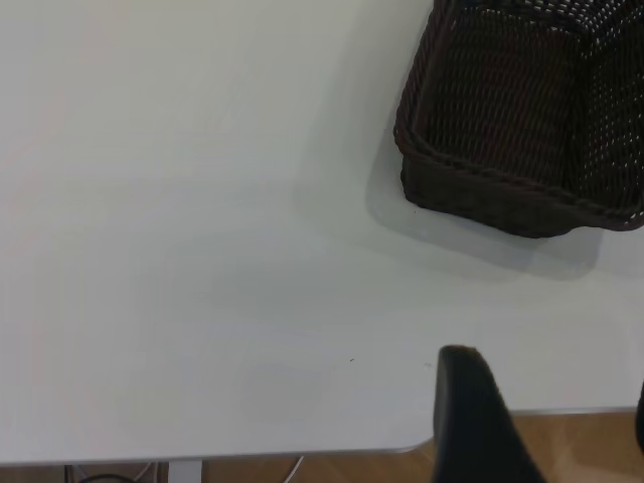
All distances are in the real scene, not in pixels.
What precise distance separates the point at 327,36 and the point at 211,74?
0.406 ft

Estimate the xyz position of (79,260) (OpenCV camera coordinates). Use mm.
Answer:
(-198, 9, 495)

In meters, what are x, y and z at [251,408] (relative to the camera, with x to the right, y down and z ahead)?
(-0.057, 0.117, 0.452)

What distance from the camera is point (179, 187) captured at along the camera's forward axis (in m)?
0.530

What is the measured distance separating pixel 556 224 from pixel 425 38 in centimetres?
18.4

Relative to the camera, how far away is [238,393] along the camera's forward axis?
456mm

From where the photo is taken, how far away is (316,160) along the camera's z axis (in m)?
0.553

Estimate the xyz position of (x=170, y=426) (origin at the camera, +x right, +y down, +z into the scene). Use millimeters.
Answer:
(-113, 127, 443)

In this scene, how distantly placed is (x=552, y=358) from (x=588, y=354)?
0.029 m

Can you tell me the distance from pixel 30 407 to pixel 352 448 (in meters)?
0.231

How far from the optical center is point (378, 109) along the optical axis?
1.916 feet

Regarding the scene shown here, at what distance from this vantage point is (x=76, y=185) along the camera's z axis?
0.524 m

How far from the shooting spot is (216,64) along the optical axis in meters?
0.594

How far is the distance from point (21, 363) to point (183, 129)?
0.237 m

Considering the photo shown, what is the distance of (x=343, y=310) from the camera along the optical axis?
49.1cm

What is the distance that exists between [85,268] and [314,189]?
198mm

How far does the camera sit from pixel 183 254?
0.503 meters

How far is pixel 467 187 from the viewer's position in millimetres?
466
